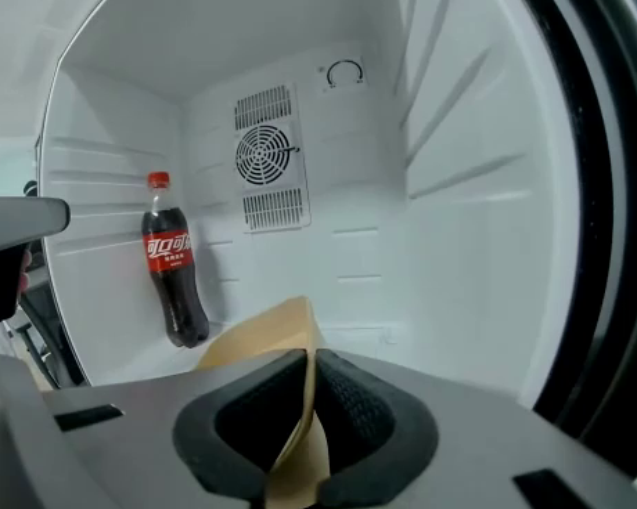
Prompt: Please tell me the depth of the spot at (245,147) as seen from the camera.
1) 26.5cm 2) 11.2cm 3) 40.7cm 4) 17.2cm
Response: 1

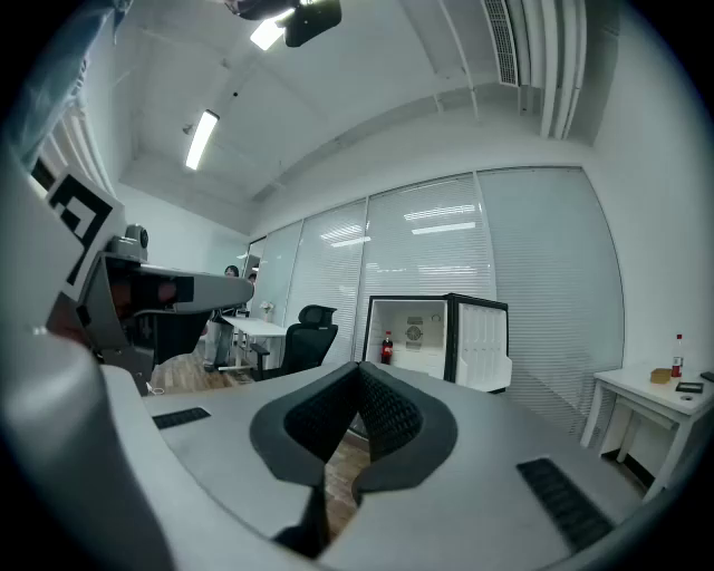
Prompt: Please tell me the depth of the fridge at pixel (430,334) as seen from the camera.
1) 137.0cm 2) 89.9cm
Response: 2

